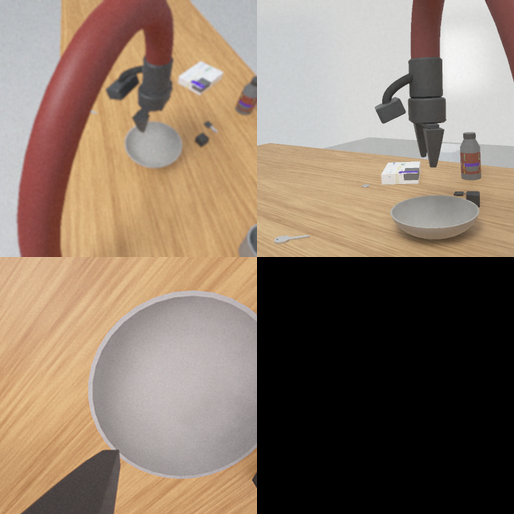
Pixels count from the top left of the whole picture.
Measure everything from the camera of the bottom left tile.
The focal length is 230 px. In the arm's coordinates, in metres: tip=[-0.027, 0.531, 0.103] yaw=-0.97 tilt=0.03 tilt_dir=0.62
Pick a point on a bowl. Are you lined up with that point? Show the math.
Bowl: at (186, 384)
Spot straight below the gripper: (178, 380)
Error right in the image: about 0.007 m
Error up in the image: about -0.004 m
Image right, in the arm's axes = (cos(yaw), sin(yaw)) = (cos(-0.97), sin(-0.97)) = (0.565, -0.825)
Image up, in the arm's axes = (-sin(yaw), cos(yaw)) = (0.825, 0.565)
Move = error right * image right + error up * image up = 0.007 * (0.565, -0.825) + (-0.004) * (0.825, 0.565) = (0.001, -0.008) m
Goal = tip + move = (-0.027, 0.531) + (0.001, -0.008) = (-0.026, 0.523) m
Length of the move = sqrt(0.001^2 + (-0.008)^2) = 0.008 m
Lined up (within 0.02 m)? 0.008 < 0.02, so yes
